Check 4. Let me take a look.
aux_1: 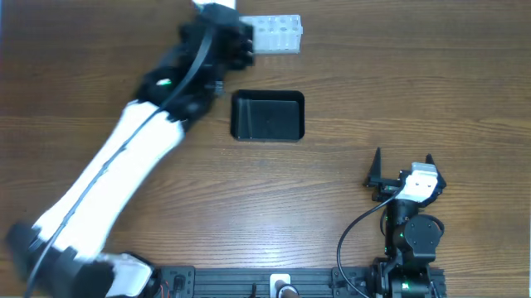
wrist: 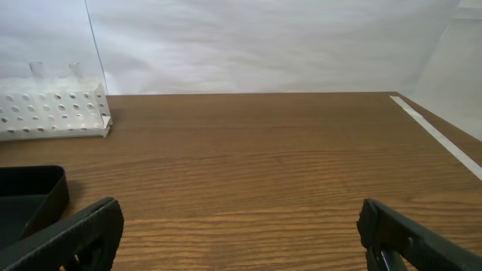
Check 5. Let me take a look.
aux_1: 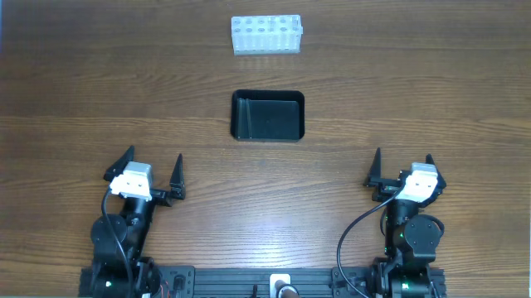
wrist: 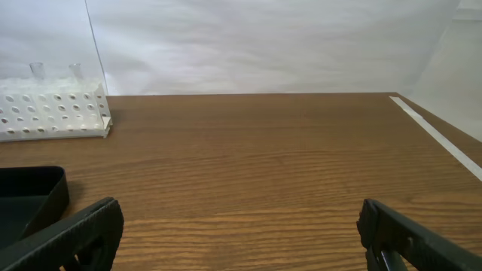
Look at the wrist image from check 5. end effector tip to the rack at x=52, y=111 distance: 17.2 inches
